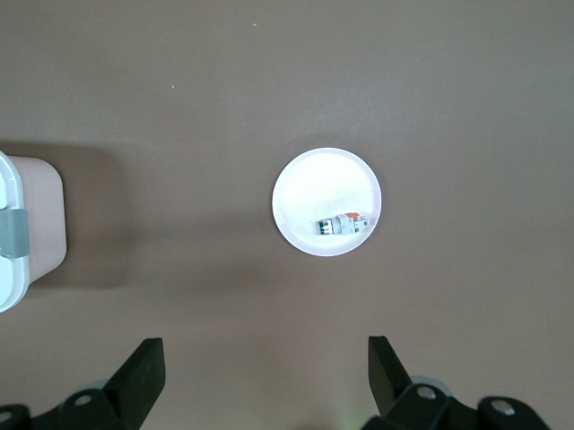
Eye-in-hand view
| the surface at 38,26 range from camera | 558 millimeters |
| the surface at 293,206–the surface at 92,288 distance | 395 millimeters |
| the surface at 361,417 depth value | 669 millimeters |
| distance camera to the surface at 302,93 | 576 millimeters |
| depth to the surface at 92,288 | 626 millimeters |
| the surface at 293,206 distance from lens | 601 millimeters |
